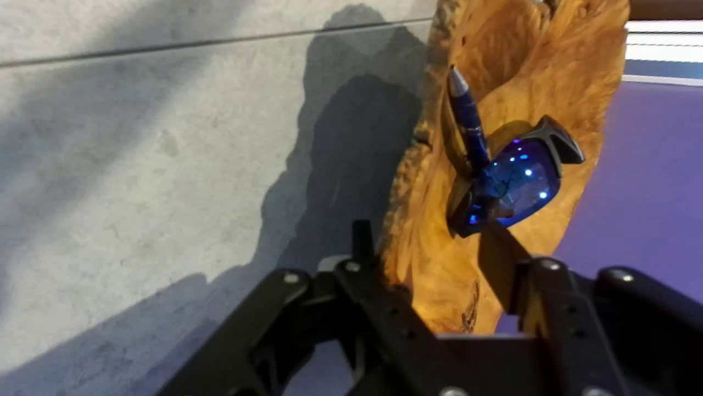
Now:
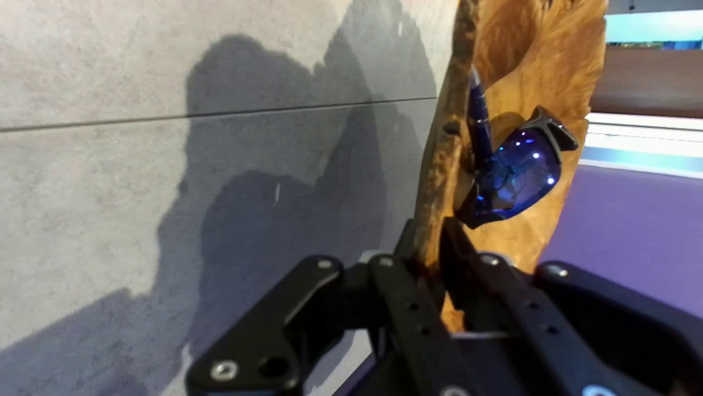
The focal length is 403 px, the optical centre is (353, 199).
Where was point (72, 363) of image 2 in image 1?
[45, 375]
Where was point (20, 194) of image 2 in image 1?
out of view
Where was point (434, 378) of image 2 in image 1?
on the gripper
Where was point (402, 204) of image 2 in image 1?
hidden
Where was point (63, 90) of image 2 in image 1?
out of view
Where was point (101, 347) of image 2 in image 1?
[83, 352]
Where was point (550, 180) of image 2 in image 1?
moved
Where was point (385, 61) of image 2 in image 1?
out of view
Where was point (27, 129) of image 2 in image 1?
out of view
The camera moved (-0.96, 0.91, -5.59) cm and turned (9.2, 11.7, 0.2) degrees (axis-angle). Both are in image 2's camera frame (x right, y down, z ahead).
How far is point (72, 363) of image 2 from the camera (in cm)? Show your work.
Match in image 1: (45, 375)
Lens distortion: small
Without the rotation = (45, 375) rotated by (-9.2, -11.7, -0.2) degrees = (-158, 514)
Parallax in x = -158 - 72 = -230 px
Pixels from centre = -158 - 353 = -511 px
Depth = (focal length * move right - pixels from centre * move ahead) / parallax = (403 * (-0.96) - (-511) * (-5.59)) / (-230) = (-386.88 - 2856.49) / (-230) = -3243.37 / (-230) = 14.1 cm
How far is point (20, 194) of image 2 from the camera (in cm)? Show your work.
Match in image 1: out of view, so can't triangulate
Depth by eye ~ 11.9 cm
